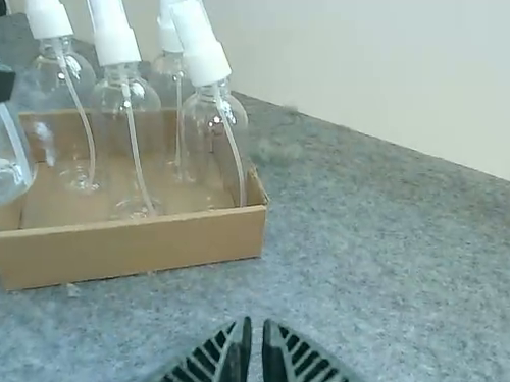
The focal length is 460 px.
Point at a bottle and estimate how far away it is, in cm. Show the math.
Position in the image: (215, 118)
Opposite edges: (183, 104), (236, 100)
Size in pixels = √((236 − 183)² + (104 − 100)²) = 53 px
True size ≈ 3.1 cm
Distance = focal length × true size ÷ size in pixels = 460 × 3.1 ÷ 53 = 26.9 cm
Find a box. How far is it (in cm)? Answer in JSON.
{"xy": [49, 237], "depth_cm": 24.0}
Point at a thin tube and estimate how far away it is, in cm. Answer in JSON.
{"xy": [54, 41], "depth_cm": 27.9}
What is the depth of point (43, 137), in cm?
34.2
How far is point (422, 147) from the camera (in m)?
0.44
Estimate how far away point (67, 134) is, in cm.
34.0
